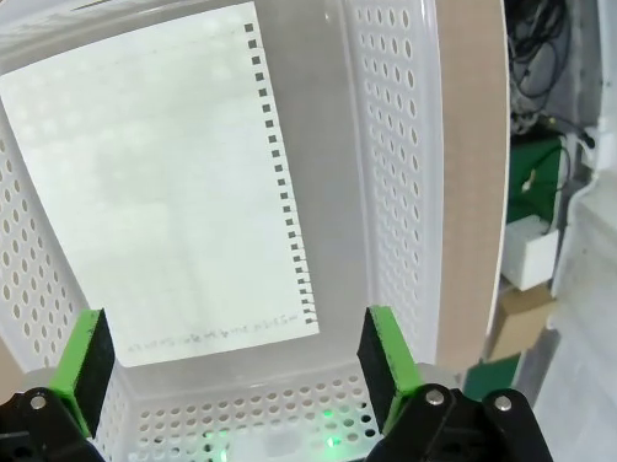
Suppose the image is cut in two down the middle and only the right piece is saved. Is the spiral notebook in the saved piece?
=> No
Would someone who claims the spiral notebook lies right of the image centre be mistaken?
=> Yes
